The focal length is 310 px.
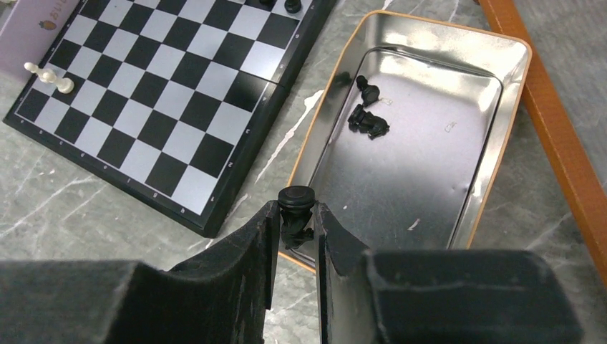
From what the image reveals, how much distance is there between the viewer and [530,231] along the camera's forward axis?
21.7 cm

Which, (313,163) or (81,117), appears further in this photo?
(81,117)

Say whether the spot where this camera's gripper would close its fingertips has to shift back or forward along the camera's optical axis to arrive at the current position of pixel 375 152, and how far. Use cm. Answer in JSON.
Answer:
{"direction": "forward", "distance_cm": 10.3}

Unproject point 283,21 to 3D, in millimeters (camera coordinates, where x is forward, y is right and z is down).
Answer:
(283, -23, -136)

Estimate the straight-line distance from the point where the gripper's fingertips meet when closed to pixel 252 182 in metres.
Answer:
0.129

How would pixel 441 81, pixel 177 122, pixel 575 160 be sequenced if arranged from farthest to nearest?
pixel 177 122, pixel 441 81, pixel 575 160

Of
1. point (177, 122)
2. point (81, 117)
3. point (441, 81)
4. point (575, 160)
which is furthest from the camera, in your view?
point (81, 117)

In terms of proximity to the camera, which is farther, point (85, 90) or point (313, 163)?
point (85, 90)

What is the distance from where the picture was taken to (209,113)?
0.276 m

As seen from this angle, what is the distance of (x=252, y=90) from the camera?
0.273 meters

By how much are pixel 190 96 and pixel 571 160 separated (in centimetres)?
29.9

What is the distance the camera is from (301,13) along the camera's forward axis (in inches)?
11.08

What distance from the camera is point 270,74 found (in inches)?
10.74

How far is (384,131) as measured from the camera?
254 millimetres

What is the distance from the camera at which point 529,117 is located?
0.235 m

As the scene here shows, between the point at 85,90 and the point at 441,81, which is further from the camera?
the point at 85,90

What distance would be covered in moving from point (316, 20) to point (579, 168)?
0.230 m

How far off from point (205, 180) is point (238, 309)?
20.9 centimetres

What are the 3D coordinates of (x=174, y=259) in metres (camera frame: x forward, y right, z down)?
(0.268, -0.117, 0.077)

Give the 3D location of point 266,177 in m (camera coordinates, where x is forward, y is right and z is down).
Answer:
(0.268, -0.037, 0.006)

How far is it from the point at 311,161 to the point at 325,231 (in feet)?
0.469

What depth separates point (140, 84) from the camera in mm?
300

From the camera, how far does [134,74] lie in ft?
1.001

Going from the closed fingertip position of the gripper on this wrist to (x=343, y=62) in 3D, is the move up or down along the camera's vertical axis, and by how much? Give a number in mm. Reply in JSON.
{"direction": "up", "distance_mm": 98}

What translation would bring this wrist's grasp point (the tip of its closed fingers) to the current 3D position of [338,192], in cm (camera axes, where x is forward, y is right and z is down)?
(10.1, 2.9, -0.1)

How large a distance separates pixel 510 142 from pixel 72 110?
1.320ft

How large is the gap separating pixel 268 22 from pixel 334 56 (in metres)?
0.069
